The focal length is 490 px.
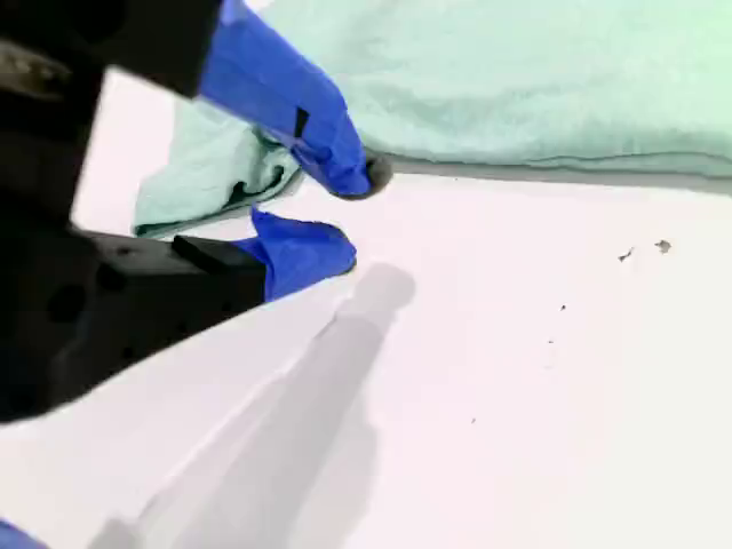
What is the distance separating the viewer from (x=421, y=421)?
0.424 ft

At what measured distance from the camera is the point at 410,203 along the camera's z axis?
0.606 ft

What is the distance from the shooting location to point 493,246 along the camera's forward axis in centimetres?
15.8

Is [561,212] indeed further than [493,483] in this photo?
Yes

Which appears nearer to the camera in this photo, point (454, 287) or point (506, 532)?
point (506, 532)

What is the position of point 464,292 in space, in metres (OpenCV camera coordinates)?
(0.023, 0.009, 0.151)

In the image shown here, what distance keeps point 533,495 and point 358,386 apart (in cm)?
5.4

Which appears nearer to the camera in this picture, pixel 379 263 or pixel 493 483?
pixel 493 483

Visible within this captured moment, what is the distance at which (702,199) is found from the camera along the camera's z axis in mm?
143

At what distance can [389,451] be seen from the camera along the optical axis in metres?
0.127

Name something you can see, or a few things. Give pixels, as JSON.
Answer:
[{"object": "tshirt", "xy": [525, 79]}]

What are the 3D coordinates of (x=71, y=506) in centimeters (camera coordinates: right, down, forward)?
(-9.4, 7.8, 14.9)

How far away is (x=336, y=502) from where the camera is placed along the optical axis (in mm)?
123

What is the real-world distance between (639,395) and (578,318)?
0.083 ft

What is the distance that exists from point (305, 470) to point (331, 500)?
0.45 inches

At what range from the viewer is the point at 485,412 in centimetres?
12.5

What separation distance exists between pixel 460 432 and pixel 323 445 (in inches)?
1.49

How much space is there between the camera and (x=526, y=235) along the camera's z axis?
6.17 inches
